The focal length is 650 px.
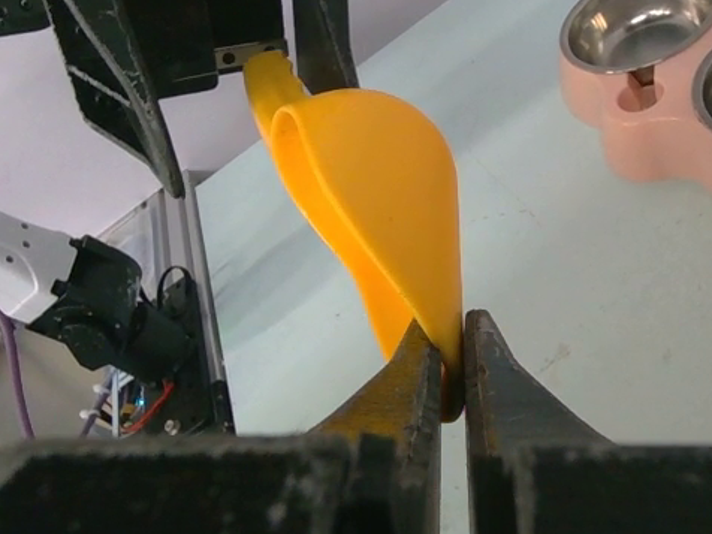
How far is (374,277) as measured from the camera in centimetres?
15.1

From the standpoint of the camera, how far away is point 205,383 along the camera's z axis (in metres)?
0.619

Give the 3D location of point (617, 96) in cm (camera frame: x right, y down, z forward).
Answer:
(19.7, -12.9, 46.0)

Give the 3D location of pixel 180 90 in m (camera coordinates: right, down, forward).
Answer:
(-0.079, -0.081, 0.306)

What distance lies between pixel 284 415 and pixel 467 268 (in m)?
0.193

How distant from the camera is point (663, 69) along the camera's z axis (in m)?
0.447

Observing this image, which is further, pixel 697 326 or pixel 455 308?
pixel 697 326

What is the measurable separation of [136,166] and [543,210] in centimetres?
57.0

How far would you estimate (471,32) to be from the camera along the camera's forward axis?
2.309ft

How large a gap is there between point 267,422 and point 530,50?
0.435 m

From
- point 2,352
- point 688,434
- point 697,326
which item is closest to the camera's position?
point 688,434

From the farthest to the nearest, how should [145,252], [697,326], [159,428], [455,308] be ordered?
[145,252] > [159,428] > [697,326] > [455,308]

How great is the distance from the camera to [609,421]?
387mm

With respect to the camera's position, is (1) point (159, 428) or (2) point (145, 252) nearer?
(1) point (159, 428)

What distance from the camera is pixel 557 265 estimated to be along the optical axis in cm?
47.2

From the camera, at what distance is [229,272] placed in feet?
2.328

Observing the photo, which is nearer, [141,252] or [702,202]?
[702,202]

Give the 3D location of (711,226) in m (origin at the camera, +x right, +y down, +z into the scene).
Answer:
(0.246, -0.028, 0.415)

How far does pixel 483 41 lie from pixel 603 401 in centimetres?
43.9

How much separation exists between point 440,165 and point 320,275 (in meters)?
0.467

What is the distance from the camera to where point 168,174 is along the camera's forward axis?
0.249 m

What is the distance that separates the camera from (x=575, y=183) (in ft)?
1.660

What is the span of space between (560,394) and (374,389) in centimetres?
35.2
